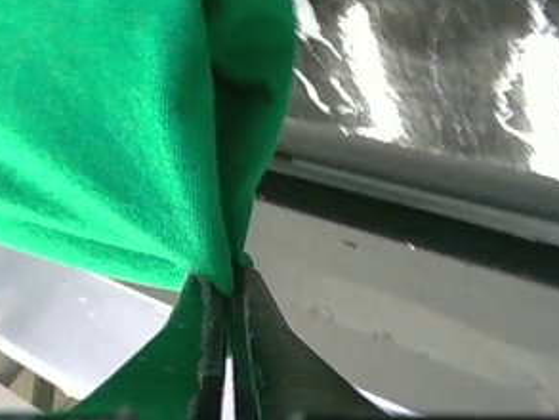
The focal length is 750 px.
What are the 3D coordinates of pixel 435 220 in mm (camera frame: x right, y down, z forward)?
(45, 3, 218)

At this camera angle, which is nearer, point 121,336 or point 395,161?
point 395,161

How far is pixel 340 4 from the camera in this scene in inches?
6.68

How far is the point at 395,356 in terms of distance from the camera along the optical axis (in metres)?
0.292

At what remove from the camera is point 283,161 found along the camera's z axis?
0.777 ft

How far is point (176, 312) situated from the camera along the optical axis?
11.6cm

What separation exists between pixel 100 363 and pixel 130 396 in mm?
602

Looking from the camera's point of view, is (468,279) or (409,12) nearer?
(409,12)

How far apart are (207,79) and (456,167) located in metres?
0.081

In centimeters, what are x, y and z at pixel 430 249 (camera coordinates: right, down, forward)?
(4.4, 1.1, 22.5)

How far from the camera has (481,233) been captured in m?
0.210

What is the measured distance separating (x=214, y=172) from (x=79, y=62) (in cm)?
3.7

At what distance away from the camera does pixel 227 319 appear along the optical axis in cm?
11.4

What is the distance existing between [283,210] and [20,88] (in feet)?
0.389

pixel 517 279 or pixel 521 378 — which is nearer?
pixel 517 279

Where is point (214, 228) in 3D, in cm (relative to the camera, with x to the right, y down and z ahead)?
(-1.2, 0.3, 13.5)

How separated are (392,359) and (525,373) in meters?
0.061

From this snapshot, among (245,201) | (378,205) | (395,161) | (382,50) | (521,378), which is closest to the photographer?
(245,201)

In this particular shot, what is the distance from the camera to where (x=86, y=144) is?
147 millimetres

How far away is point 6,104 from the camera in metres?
0.157

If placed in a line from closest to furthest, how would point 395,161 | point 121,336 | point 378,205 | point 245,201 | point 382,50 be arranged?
1. point 245,201
2. point 382,50
3. point 395,161
4. point 378,205
5. point 121,336

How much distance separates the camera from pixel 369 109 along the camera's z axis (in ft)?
0.632

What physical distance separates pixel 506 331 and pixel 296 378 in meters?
0.161
